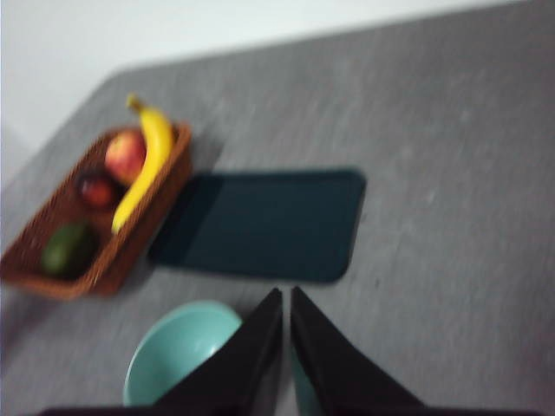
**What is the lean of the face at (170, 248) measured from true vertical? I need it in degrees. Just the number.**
88

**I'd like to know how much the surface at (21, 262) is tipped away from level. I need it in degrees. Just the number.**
78

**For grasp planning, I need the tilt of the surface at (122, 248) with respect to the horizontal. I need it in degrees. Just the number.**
63

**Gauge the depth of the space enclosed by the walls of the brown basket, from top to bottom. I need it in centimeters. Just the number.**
5.7

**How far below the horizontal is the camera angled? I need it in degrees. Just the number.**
46

